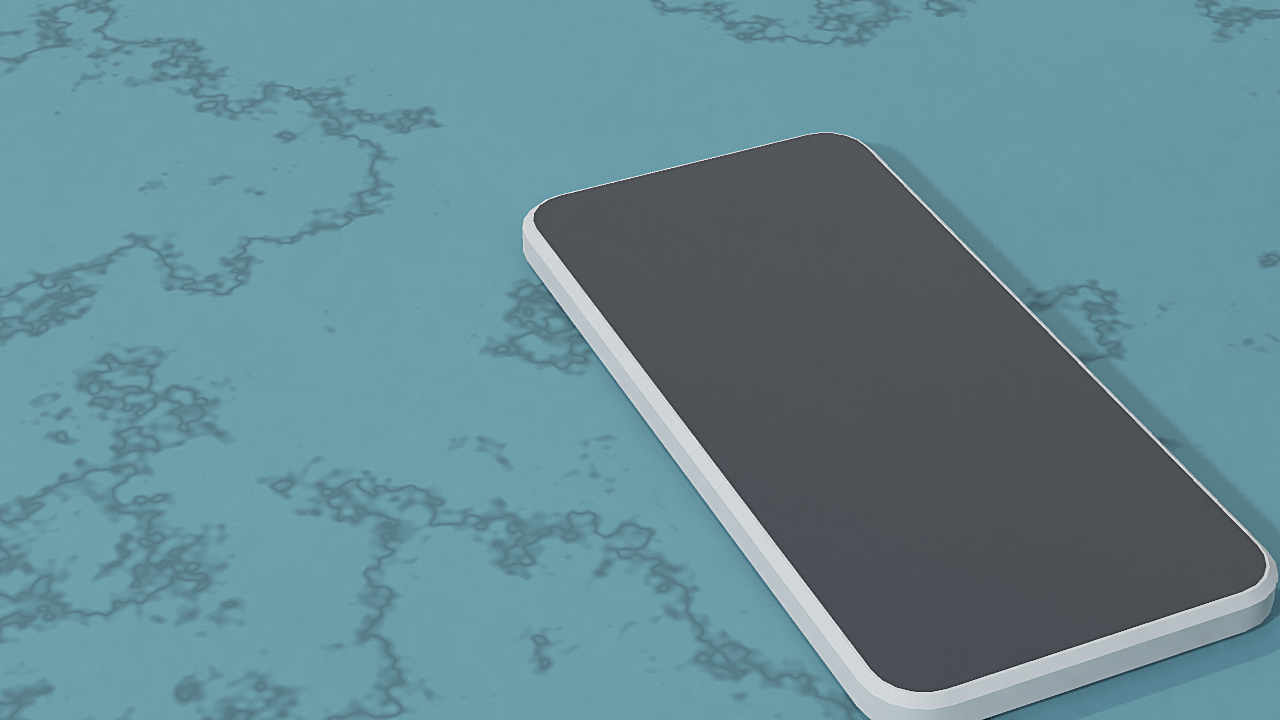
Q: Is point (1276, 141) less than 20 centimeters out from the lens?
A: no
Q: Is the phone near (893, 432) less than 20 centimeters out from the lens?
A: no
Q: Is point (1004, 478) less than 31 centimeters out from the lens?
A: no
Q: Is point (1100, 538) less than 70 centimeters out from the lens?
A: yes
